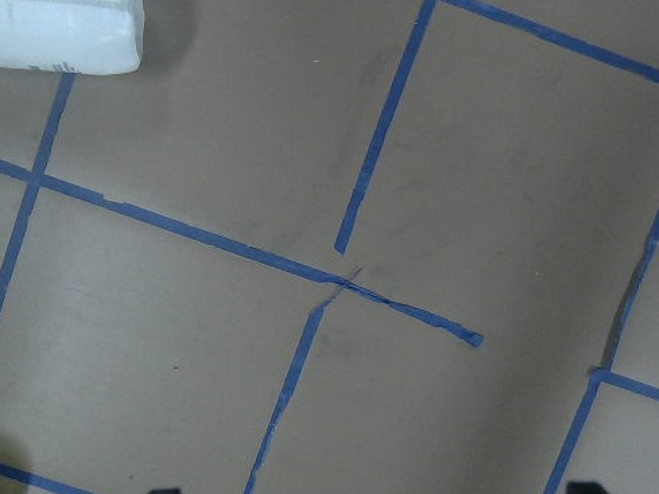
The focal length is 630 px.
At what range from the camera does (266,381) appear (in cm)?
50.6

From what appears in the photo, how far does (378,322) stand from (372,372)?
4.2cm

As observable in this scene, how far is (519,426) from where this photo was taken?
20.28 inches

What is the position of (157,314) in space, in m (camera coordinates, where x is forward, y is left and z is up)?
(0.500, 0.139, -0.054)

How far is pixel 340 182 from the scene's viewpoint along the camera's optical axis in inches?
19.64

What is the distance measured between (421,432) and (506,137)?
0.816 feet

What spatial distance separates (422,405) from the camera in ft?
1.678

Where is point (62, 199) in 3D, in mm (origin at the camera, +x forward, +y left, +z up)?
(493, 210, 37)

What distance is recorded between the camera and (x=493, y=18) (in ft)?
1.625

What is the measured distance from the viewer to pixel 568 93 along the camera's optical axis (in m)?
0.500

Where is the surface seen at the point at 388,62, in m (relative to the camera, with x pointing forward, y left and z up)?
(0.495, -0.046, 0.144)

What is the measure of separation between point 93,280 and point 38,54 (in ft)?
0.567

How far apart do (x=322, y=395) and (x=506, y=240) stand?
0.638 feet

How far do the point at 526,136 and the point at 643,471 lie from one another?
0.978ft

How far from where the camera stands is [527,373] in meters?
0.513

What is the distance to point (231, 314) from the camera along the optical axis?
502 millimetres

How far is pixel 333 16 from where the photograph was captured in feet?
1.612

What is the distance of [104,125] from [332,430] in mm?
304
